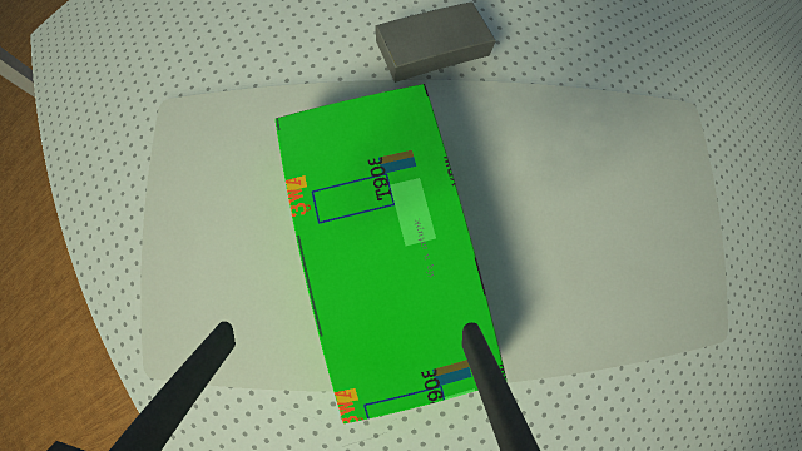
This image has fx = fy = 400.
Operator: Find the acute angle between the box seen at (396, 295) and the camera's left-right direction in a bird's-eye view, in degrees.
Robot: 76
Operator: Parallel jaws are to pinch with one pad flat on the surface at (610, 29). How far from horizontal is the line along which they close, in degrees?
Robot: 90
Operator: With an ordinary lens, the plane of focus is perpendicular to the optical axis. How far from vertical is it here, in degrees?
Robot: 80
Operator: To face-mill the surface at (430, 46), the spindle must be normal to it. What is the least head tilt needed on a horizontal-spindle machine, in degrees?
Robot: 90
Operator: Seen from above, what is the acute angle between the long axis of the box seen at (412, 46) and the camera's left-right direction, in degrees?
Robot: 21
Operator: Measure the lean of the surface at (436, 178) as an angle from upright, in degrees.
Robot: 90
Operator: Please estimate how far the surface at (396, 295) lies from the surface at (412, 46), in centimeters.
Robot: 16
